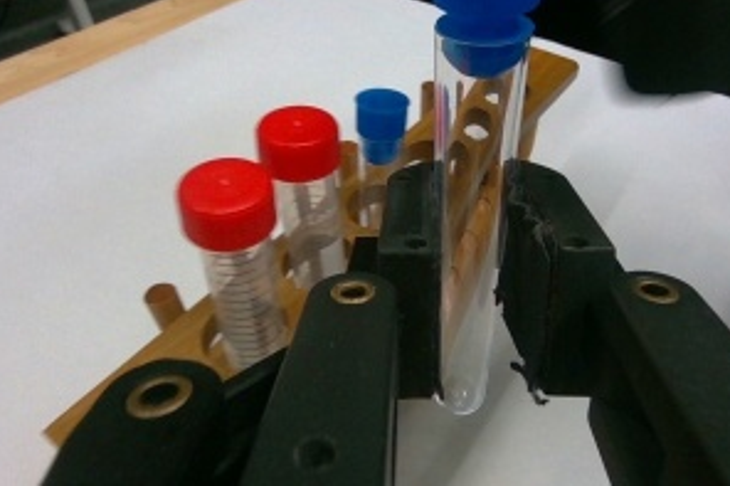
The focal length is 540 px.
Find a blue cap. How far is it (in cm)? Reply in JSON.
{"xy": [383, 104], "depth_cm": 15.9}
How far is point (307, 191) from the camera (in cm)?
13.7
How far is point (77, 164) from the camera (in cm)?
31.6
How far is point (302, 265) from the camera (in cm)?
15.2
